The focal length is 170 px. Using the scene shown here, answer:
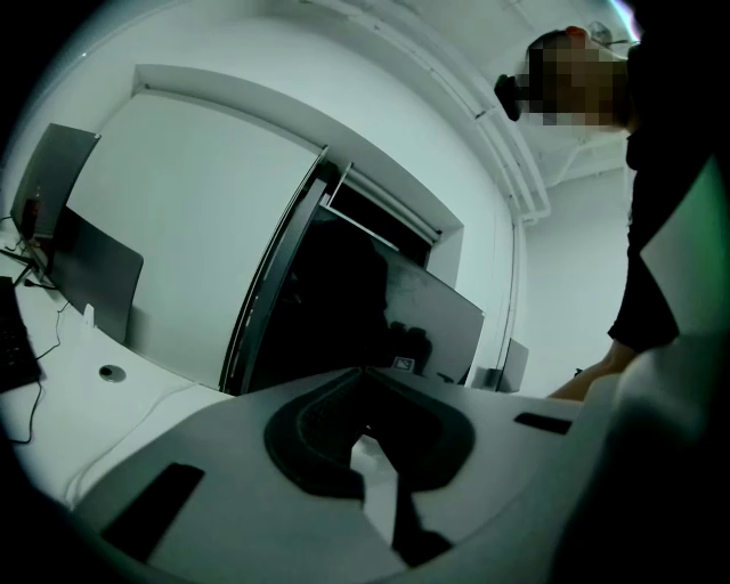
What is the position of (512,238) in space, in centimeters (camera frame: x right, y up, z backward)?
(167.3, 53.0, -152.7)

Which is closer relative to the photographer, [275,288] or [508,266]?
[275,288]

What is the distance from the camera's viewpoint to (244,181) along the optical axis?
522 mm

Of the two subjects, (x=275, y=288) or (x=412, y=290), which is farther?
(x=275, y=288)

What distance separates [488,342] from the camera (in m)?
1.10

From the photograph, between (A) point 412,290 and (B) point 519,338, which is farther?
(B) point 519,338

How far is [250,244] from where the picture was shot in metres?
0.55

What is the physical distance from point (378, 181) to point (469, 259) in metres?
0.69

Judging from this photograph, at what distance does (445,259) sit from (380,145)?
705mm

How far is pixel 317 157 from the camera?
2.179 feet

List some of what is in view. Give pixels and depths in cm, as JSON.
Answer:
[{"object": "monitor", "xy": [376, 307], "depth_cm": 31.8}]

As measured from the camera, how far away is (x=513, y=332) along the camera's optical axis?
125.4 cm

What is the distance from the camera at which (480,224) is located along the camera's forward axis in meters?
1.06

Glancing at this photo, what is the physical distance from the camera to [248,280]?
543 millimetres

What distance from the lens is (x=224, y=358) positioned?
0.49 m

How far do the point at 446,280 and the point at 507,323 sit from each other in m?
1.07

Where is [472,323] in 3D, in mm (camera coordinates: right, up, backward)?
(347, -118, -484)

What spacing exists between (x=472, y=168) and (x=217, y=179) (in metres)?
1.69
